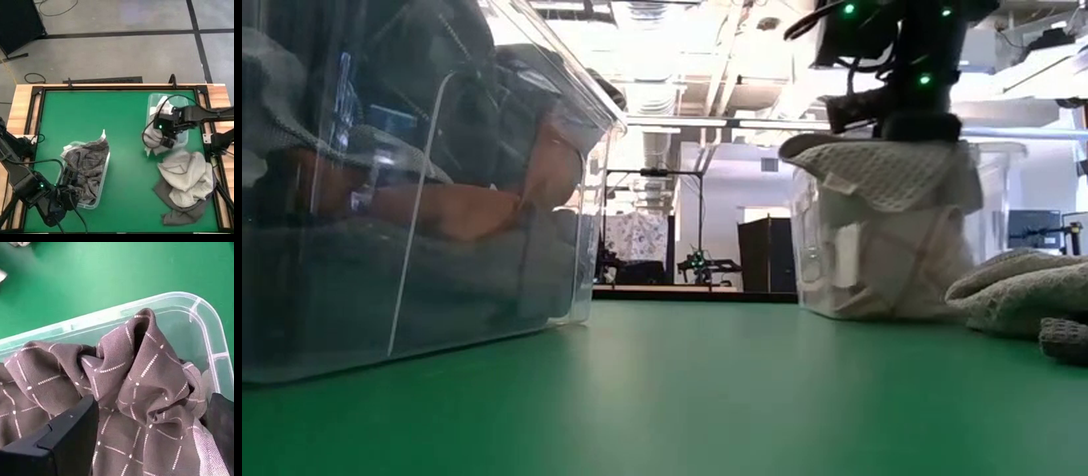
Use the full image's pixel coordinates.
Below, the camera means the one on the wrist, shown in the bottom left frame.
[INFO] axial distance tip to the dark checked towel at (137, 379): 2.0 in
